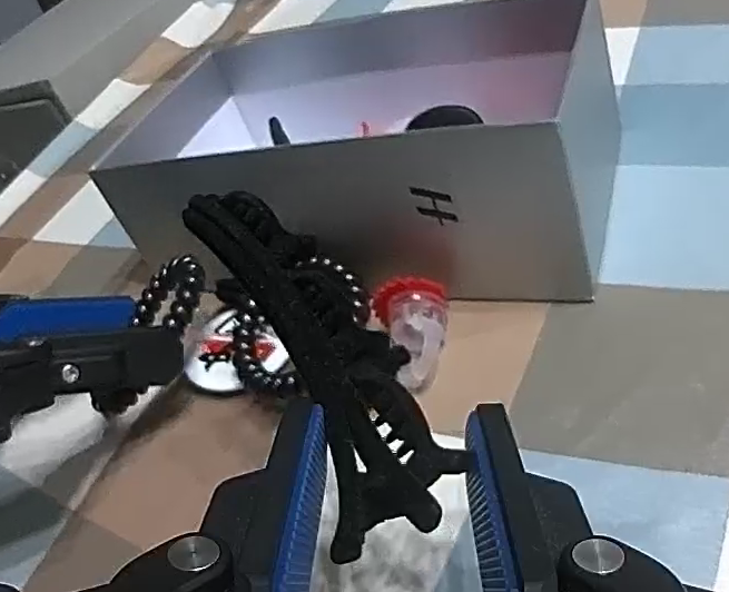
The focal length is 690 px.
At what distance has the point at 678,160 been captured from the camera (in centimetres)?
23.2

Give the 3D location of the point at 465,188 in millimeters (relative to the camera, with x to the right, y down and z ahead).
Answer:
(28, -30, 187)

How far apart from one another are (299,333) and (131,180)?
0.447 feet

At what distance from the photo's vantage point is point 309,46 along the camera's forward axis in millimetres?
282

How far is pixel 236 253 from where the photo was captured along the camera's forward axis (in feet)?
0.493

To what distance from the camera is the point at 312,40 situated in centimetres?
28.0

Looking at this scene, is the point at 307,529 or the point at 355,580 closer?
the point at 307,529

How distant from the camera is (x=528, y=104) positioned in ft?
0.863

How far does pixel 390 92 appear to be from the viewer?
0.936 feet

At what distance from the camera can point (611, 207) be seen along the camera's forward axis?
228 mm

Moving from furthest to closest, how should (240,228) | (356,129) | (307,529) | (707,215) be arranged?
1. (356,129)
2. (707,215)
3. (240,228)
4. (307,529)

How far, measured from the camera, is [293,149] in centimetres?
20.1

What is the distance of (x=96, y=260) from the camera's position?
333 mm

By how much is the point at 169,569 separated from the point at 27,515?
176 mm

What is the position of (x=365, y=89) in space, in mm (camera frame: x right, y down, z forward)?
(0, -89, 289)

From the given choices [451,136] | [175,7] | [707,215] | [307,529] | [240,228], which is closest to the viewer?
[307,529]

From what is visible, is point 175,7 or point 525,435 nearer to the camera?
point 525,435

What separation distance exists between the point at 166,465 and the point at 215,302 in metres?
0.077

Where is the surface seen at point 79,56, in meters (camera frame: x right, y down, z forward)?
(-0.242, -0.197, 0.517)

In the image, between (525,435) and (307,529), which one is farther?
(525,435)

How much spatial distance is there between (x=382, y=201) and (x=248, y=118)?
15.0cm

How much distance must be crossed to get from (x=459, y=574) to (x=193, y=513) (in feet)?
0.277
